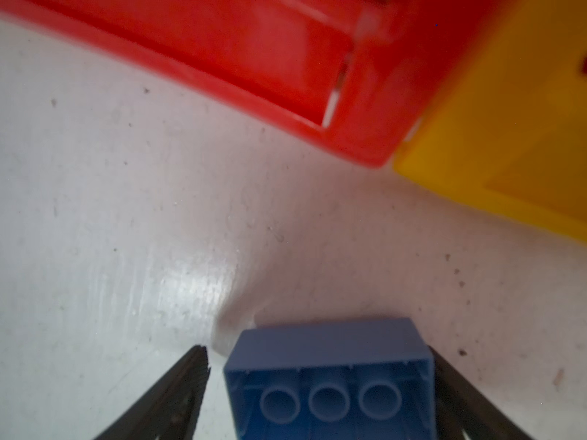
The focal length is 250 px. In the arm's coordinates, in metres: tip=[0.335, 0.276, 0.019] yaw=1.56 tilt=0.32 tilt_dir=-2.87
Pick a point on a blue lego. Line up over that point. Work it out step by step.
Blue lego: at (335, 381)
Where the gripper would land: (305, 359)
Error right in the picture ≈ 0.010 m
Error up in the picture ≈ 0.006 m (as if seen from straight overhead; perspective puts the point's pixel below the landing spot)
Picture right, in the arm's axes = (cos(yaw), sin(yaw)) = (cos(1.56), sin(1.56)) = (0.011, 1.000)
Picture up, in the arm's axes = (-sin(yaw), cos(yaw)) = (-1.000, 0.011)
Move = error right × picture right + error up × picture up = 0.010 × (0.011, 1.000) + 0.006 × (-1.000, 0.011) = (-0.006, 0.010) m
New position = tip + move = (0.335, 0.276) + (-0.006, 0.010) = (0.329, 0.286) m
Length of the move = √((-0.006)² + 0.010²) = 0.012 m
Lined up already (within 0.02 m)? 0.012 < 0.02, so yes
